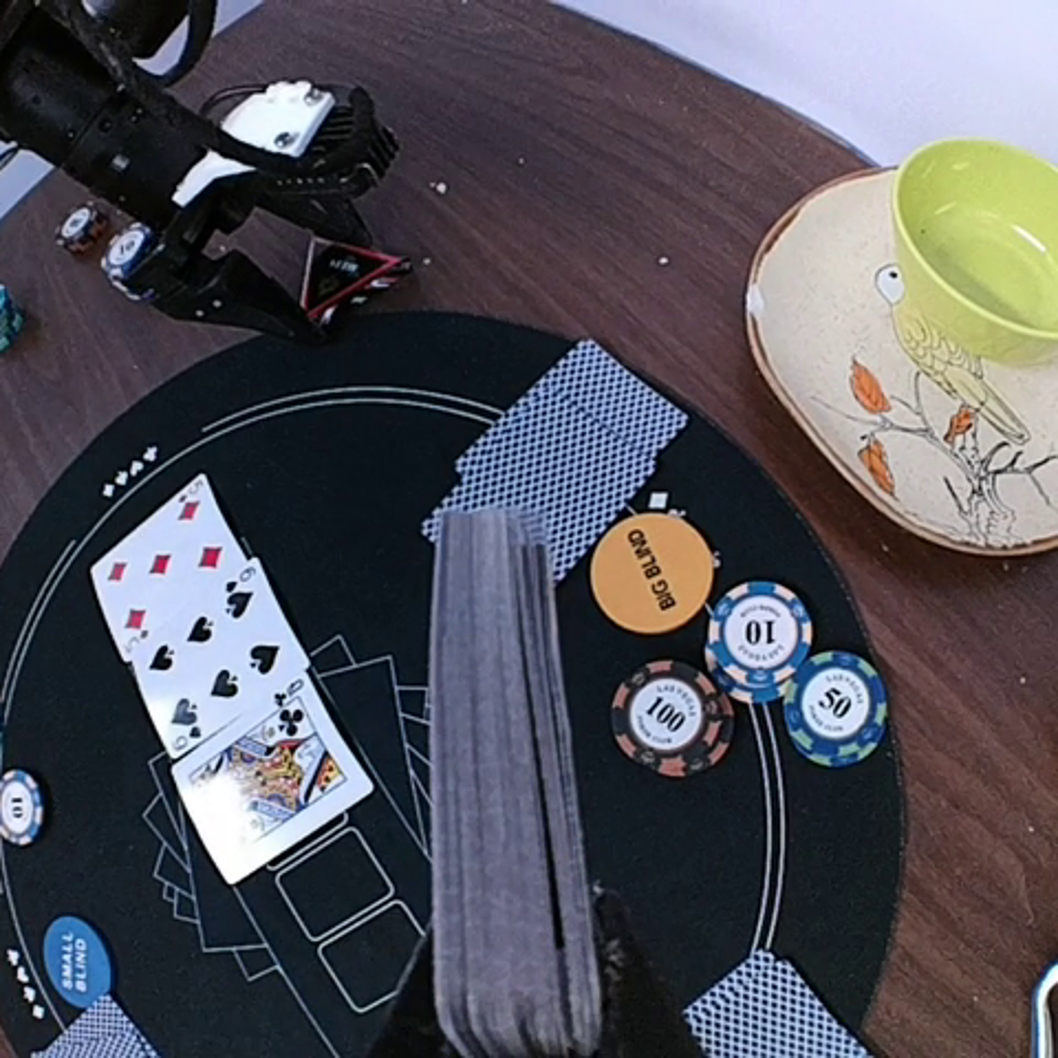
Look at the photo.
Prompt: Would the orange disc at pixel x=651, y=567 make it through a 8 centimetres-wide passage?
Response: Yes

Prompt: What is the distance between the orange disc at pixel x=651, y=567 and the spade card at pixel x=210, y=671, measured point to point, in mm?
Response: I'd say 200 millimetres.

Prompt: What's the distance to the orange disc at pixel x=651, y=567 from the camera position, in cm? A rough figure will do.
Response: 29 centimetres.

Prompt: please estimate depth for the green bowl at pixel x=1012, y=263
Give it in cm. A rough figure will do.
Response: Estimated at 28 centimetres.

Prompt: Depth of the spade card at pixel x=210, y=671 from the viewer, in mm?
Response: Its depth is about 316 millimetres.

